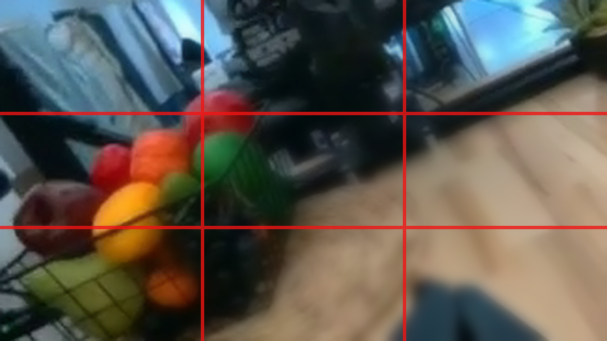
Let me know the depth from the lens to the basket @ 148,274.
52.5 cm.
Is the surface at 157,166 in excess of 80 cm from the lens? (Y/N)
N.
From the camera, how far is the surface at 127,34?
538.7 cm.
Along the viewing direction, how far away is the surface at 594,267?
36.5 cm.
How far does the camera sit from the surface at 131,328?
55.1 cm.
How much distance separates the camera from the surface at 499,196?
51.9 cm.
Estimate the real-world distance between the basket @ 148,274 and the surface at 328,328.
16.9 cm.
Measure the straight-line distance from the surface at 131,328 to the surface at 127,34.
515.8 cm.
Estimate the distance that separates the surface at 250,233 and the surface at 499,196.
21.9 cm.
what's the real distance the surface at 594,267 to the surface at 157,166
39.0 cm.
